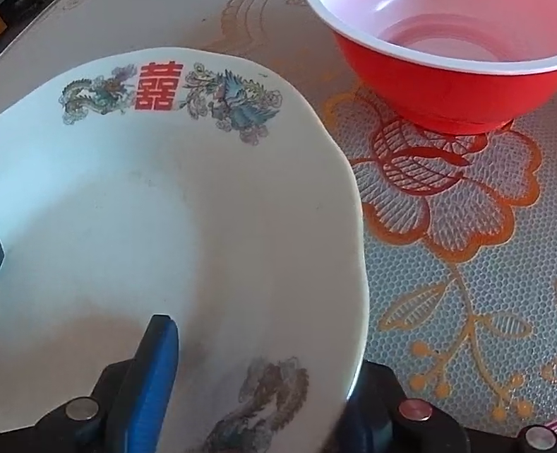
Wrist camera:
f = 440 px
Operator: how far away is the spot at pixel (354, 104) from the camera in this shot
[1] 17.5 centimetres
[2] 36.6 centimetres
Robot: [1]
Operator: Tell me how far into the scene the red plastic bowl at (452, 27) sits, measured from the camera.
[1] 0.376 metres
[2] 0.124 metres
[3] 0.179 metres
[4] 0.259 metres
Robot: [3]
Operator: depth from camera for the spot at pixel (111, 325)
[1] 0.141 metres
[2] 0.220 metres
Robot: [1]
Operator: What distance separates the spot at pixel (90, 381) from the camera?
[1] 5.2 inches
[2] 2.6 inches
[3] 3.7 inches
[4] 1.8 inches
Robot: [1]
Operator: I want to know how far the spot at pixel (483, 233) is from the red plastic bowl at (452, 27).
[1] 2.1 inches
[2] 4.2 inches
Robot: [2]
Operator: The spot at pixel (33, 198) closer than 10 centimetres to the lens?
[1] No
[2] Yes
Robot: [1]
